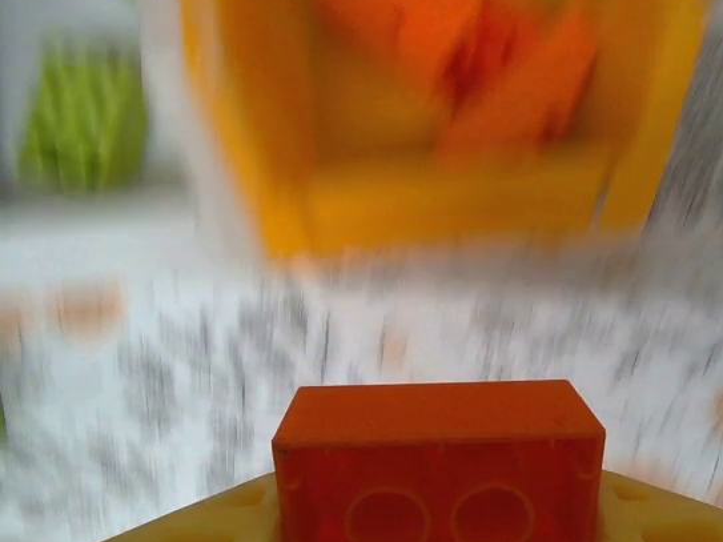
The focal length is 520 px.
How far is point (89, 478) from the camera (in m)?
0.19
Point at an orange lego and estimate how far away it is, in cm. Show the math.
Position in the image: (433, 500)
Edges: (282, 504), (597, 492)
Apparent span = sqrt((597 - 282)**2 + (504 - 492)**2) = 315 px
Physical span ~ 4.4 cm
Distance from the camera = focal length * physical span / apparent span = 520 * 4.4 / 315 = 7.3 cm
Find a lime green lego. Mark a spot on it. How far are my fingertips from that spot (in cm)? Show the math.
Where the fingertips would meet: pixel (436, 498), depth ~ 9.3 cm
Lime green lego: pixel (87, 128), depth ~ 17.6 cm
Forward = object depth - fingertip depth = 17.6 - 9.3 = 8.3 cm
Right of the fingertips ~ -11.8 cm
Down from the fingertips ~ -9.4 cm
Straight-line distance = sqrt(forward**2 + right**2 + down**2) = sqrt(8.3**2 + (-11.8)**2 + (-9.4)**2) = 17.2 cm
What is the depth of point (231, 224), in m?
0.20
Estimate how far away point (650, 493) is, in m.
0.08
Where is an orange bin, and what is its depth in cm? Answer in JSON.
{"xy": [324, 135], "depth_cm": 19.3}
